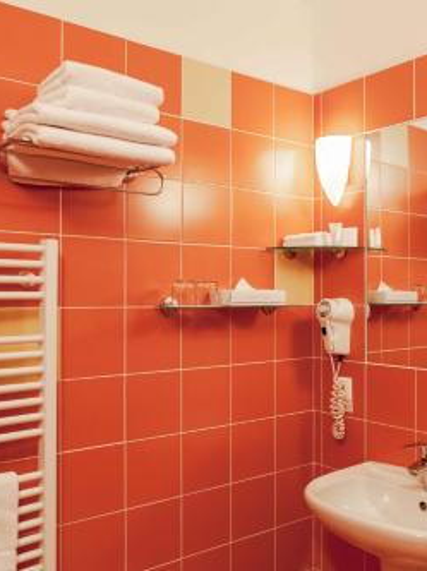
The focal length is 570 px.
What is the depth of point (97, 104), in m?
1.416
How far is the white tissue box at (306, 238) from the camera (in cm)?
210.5
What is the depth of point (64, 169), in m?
1.540
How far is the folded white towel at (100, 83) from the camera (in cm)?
143.6
